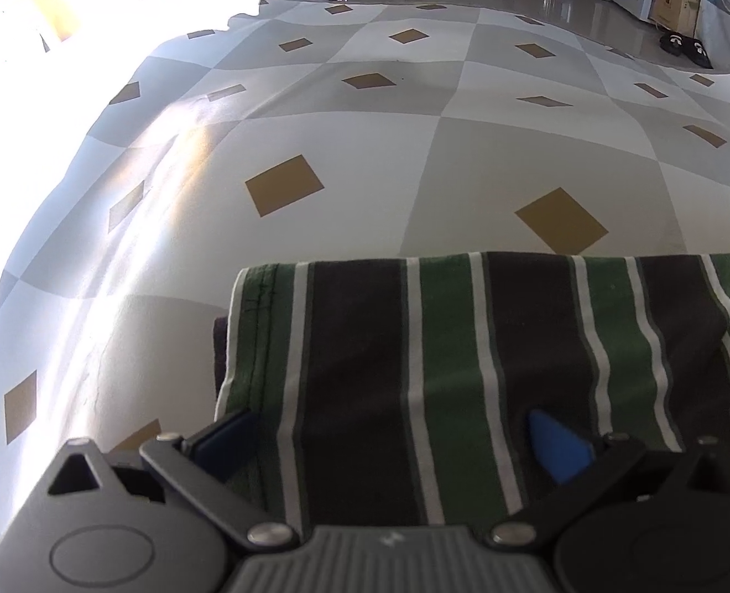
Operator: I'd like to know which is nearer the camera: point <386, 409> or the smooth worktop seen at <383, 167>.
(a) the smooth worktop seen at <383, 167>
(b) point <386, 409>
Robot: b
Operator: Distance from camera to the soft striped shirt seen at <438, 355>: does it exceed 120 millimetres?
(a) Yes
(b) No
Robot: a
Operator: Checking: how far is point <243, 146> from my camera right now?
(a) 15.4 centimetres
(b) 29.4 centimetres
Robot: b
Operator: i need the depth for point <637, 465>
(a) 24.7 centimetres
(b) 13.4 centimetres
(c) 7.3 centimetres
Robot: c
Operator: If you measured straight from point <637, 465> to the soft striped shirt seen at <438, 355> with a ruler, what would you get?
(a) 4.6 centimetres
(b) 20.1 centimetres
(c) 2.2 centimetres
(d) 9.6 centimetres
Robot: d
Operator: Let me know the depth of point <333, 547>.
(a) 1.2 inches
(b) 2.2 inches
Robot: b
